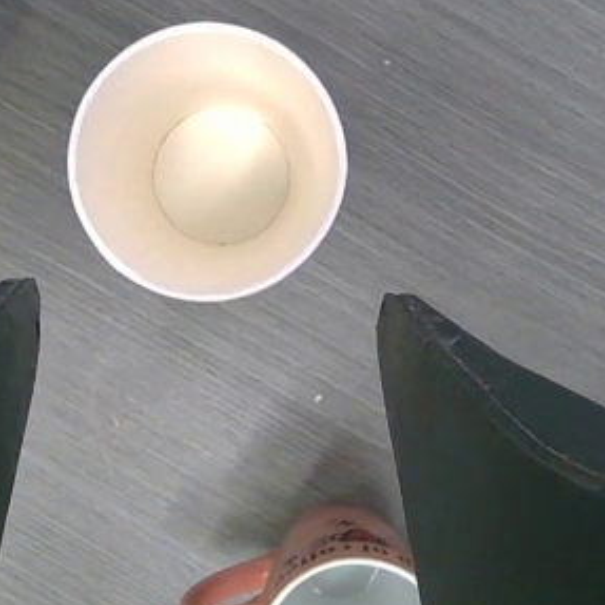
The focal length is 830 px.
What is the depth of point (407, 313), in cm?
13.0
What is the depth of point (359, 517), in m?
0.333
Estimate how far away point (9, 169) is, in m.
0.375
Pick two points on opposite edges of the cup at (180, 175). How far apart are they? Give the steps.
True span ≈ 8.8 cm
Endpoints: (83, 224), (330, 101)
Span in the image = √((330 - 83)² + (224 - 101)²) = 276 px
